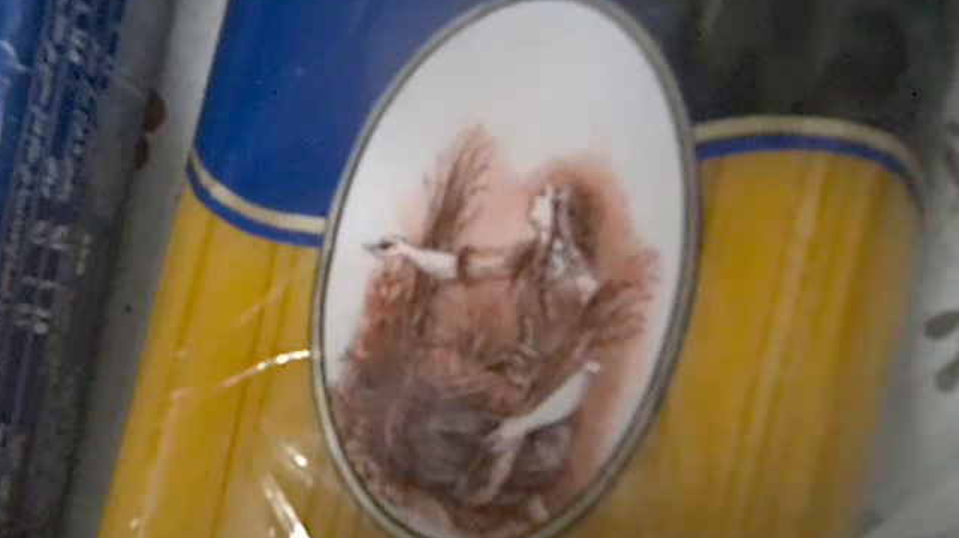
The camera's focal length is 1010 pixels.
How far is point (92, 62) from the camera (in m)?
0.115
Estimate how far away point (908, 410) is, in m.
0.121
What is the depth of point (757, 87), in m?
0.101
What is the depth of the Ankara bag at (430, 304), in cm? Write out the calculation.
True size ≈ 8.0 cm
Opposite edges: (172, 240), (880, 416)
Size in pixels = √((880 - 172)² + (416 - 240)²) = 730 px
Depth = focal length · true size / size in pixels = 1010 · 8.0 / 730 = 11.1 cm
